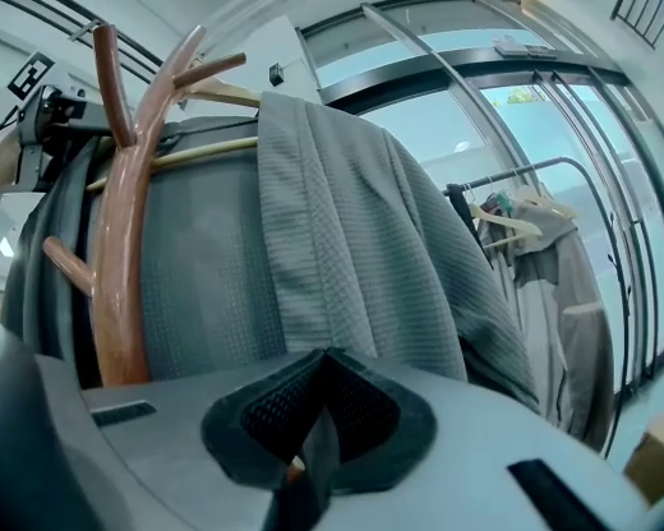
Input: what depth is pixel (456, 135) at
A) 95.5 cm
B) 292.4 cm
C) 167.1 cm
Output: A) 95.5 cm
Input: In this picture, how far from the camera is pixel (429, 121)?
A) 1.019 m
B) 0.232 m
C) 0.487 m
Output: A) 1.019 m
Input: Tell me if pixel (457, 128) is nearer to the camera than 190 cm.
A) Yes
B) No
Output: A) Yes
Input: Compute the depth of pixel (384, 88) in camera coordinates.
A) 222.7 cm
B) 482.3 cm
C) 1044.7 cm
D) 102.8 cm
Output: D) 102.8 cm
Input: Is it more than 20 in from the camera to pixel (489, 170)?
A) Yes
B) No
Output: A) Yes
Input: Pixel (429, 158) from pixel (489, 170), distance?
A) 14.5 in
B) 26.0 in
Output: A) 14.5 in
